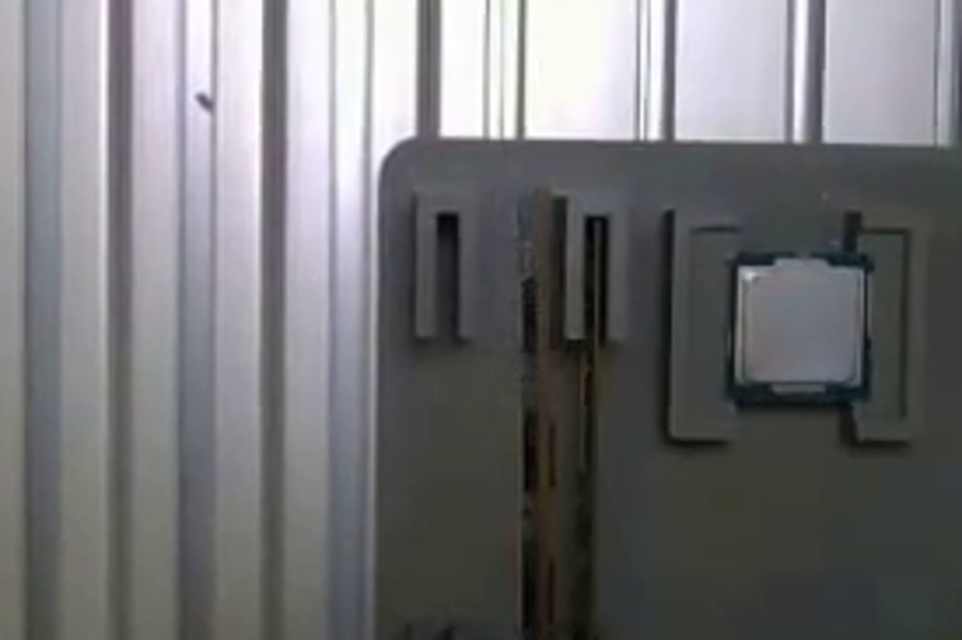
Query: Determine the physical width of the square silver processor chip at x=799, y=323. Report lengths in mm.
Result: 34 millimeters
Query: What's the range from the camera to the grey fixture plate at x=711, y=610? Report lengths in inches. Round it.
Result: 14 inches
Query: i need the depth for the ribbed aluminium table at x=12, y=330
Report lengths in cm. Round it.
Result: 36 centimeters
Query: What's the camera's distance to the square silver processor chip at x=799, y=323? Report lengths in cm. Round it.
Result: 34 centimeters
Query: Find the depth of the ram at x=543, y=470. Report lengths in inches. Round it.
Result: 14 inches
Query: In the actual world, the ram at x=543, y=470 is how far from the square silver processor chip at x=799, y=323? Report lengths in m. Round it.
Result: 0.07 meters
